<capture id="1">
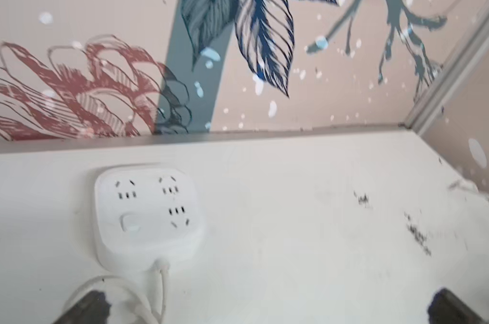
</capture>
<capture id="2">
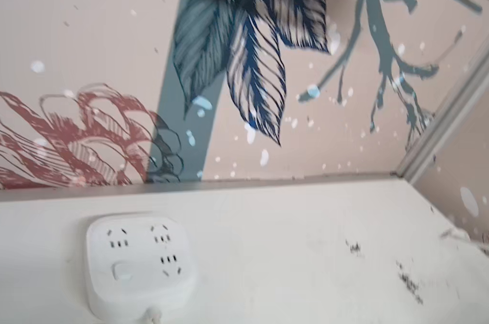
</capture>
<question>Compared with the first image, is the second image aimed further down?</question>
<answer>no</answer>
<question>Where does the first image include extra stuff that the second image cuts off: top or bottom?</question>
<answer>bottom</answer>
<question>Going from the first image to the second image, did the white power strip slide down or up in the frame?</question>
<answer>down</answer>
